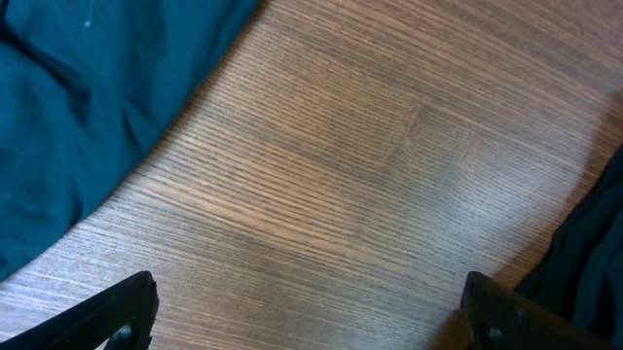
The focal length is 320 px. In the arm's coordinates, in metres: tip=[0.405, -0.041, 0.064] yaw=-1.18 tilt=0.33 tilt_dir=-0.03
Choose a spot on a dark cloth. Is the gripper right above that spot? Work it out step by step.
Dark cloth: at (574, 283)
Going straight down, the gripper lands at: (290, 217)
Error right in the picture ≈ 0.182 m
Error up in the picture ≈ -0.049 m
Picture right, in the arm's axes = (cos(yaw), sin(yaw)) = (cos(-1.18), sin(-1.18)) = (0.381, -0.925)
Picture up, in the arm's axes = (-sin(yaw), cos(yaw)) = (0.925, 0.381)
Move = error right × picture right + error up × picture up = 0.182 × (0.381, -0.925) + (-0.049) × (0.925, 0.381) = (0.024, -0.187) m
Target = tip + move = (0.405, -0.041) + (0.024, -0.187) = (0.429, -0.228) m
Distance to move = √(0.024² + (-0.187)²) = 0.189 m
Lined up (within 0.02 m)? 0.189 ≥ 0.02, so no
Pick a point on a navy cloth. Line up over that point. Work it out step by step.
Navy cloth: at (107, 59)
Going straight down, the gripper lands at: (290, 217)
Error right in the picture ≈ -0.075 m
Error up in the picture ≈ 0.073 m
Picture right, in the arm's axes = (cos(yaw), sin(yaw)) = (cos(-1.18), sin(-1.18)) = (0.381, -0.925)
Picture up, in the arm's axes = (-sin(yaw), cos(yaw)) = (0.925, 0.381)
Move = error right × picture right + error up × picture up = -0.075 × (0.381, -0.925) + 0.073 × (0.925, 0.381) = (0.039, 0.097) m
Target = tip + move = (0.405, -0.041) + (0.039, 0.097) = (0.444, 0.056) m
Distance to move = √(0.039² + 0.097²) = 0.105 m
Lined up to begin with (within 0.02 m)? 0.105 ≥ 0.02, so no
